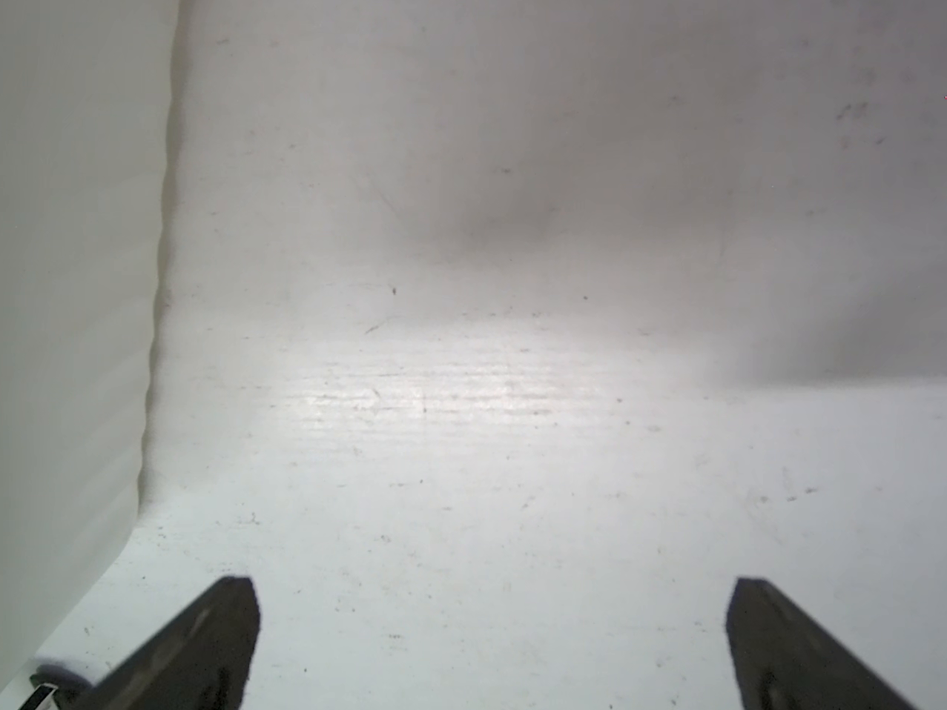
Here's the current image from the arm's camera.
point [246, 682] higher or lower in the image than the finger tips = lower
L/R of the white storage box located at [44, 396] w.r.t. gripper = left
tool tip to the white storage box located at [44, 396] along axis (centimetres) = 2.8
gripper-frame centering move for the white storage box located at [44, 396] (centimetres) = 9.7 left; 2.5 up
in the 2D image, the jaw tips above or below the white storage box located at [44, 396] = below
